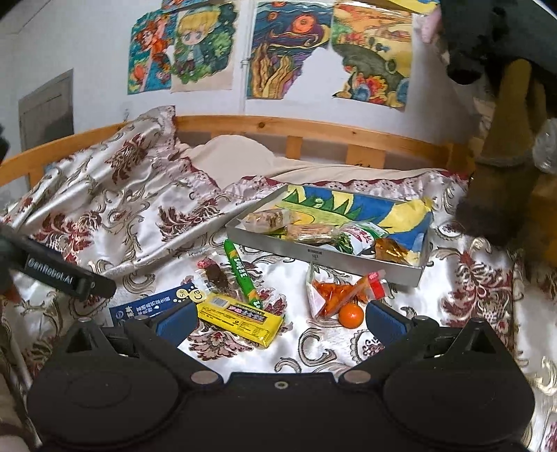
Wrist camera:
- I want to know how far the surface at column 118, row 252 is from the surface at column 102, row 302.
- 10.8 centimetres.
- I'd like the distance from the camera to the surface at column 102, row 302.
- 29.0 centimetres.
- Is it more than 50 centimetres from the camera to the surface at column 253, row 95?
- Yes.
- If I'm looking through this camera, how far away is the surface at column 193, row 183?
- 63.8 centimetres.
